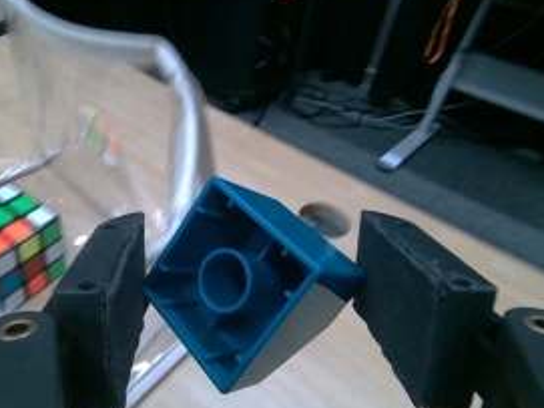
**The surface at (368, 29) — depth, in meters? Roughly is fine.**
~2.13 m

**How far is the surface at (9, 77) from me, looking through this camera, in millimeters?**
~516 mm

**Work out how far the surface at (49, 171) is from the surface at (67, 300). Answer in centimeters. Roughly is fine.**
~38 cm

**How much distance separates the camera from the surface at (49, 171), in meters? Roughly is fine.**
~0.40 m

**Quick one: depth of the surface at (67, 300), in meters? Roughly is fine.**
~0.06 m

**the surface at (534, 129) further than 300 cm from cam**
no

